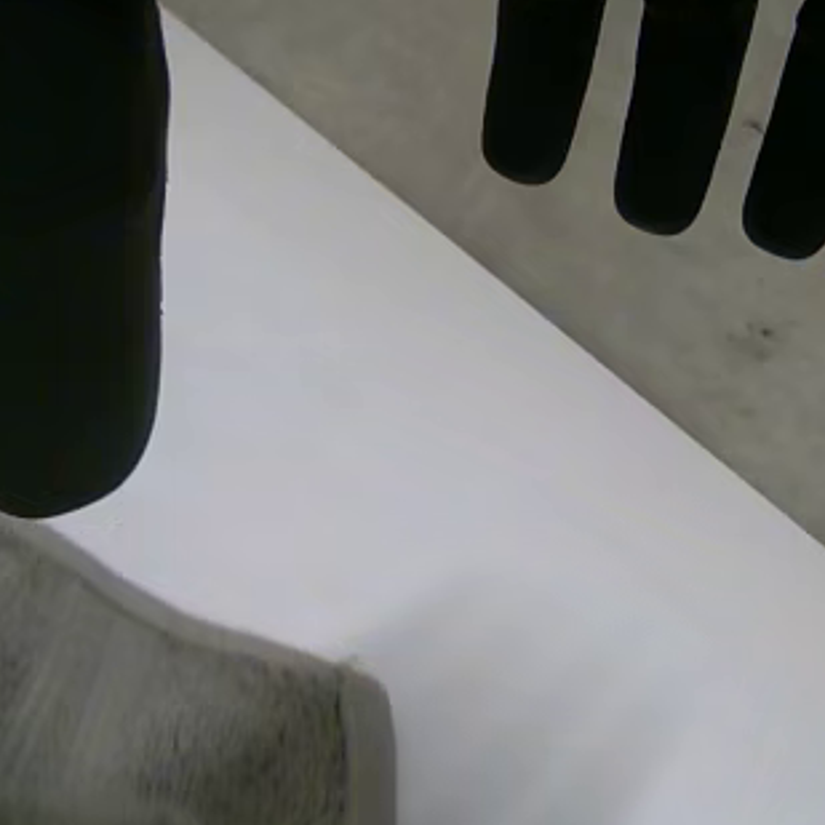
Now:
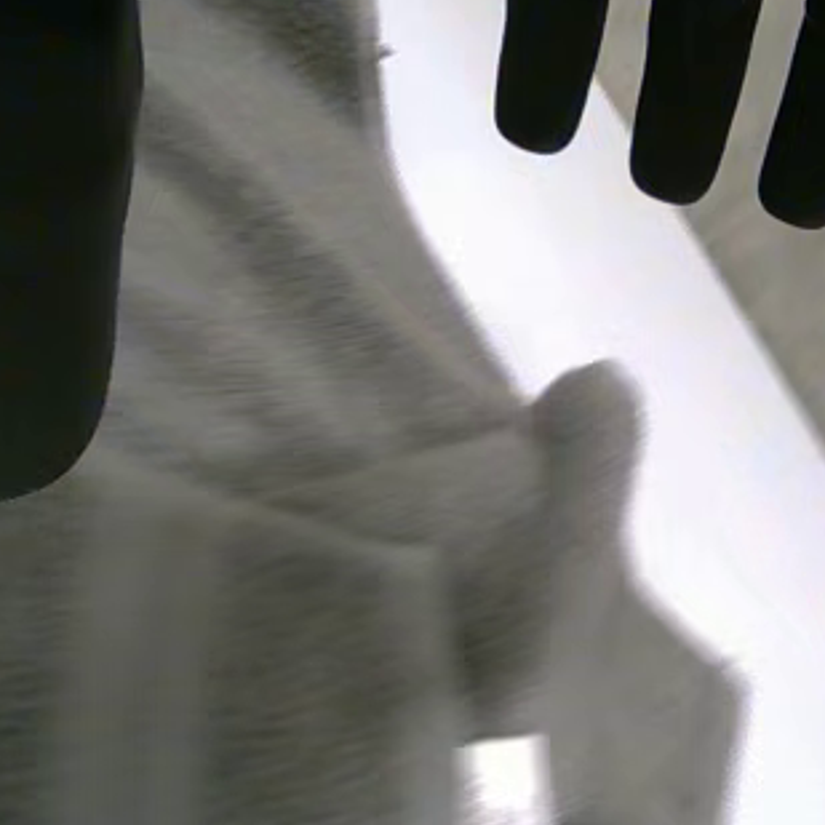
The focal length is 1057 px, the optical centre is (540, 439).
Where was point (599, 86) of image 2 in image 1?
[291, 119]
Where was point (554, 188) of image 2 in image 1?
[270, 216]
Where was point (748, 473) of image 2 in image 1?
[548, 416]
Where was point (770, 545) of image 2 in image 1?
[589, 471]
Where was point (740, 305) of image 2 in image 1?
[494, 275]
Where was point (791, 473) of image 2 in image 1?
[591, 406]
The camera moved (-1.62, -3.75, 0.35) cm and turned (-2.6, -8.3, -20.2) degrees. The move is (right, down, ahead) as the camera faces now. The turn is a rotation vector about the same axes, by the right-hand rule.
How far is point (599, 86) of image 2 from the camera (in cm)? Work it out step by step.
Match in image 1: (291, 119)
Lens distortion: small
With the camera's turn undone = (291, 119) rotated by (2.6, 8.3, 20.2) degrees = (576, 32)
Parallax in y = 32 − 86 = -54 px
Pixels from centre = 32 − 439 = -407 px
Depth = (focal length × move down − pixels from centre × move ahead) ÷ parallax = (1057 × (-3.75) − (-407) × 0.35) ÷ (-54) = (-3963.75 − (-142.45)) ÷ (-54) = -3821.3 ÷ (-54) = 70.8 cm
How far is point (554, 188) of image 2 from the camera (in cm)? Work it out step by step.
Match in image 1: (270, 216)
Lens distortion: small
With the camera's turn undone = (270, 216) rotated by (2.6, 8.3, 20.2) degrees = (523, 119)
Parallax in y = 119 − 188 = -69 px
Pixels from centre = 119 − 439 = -320 px
Depth = (focal length × move down − pixels from centre × move ahead) ÷ parallax = (1057 × (-3.75) − (-320) × 0.35) ÷ (-69) = (-3963.75 − (-112)) ÷ (-69) = -3851.75 ÷ (-69) = 55.8 cm
